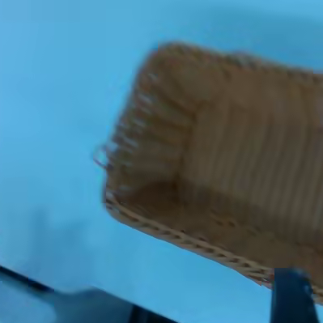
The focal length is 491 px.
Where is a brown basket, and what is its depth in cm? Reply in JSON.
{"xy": [275, 181], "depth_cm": 58.6}
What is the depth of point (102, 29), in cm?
71.3
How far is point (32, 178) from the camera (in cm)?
74.2
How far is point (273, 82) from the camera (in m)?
0.493
